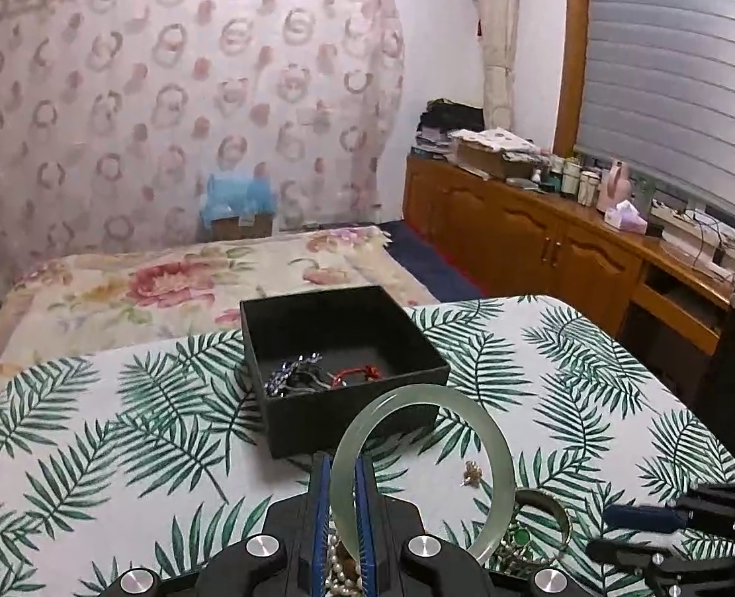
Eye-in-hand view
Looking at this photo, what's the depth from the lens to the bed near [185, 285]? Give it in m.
approximately 1.095 m
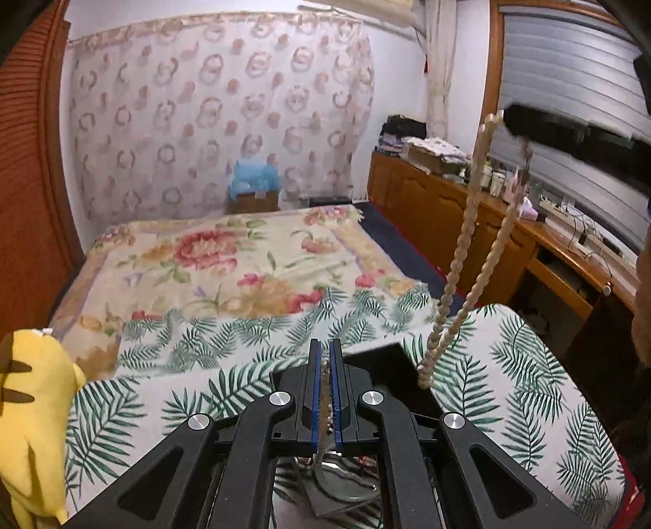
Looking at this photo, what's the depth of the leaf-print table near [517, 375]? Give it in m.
approximately 0.268 m
